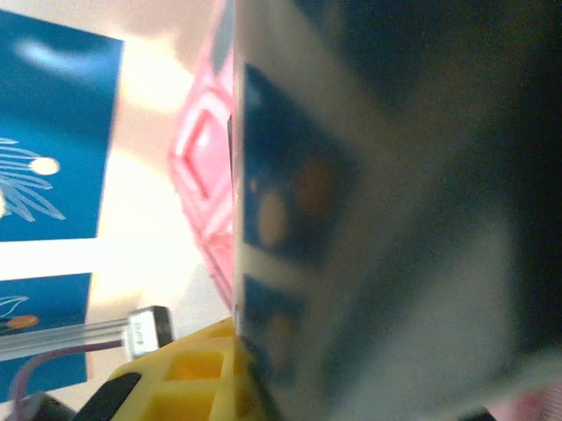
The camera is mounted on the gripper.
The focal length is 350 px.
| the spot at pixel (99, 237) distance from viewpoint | 70.4 centimetres |
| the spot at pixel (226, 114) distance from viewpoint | 33.3 centimetres |
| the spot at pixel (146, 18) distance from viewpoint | 43.7 centimetres |
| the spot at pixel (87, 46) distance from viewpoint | 43.4 centimetres |
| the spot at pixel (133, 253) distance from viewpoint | 78.8 centimetres |
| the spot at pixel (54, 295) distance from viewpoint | 78.7 centimetres |
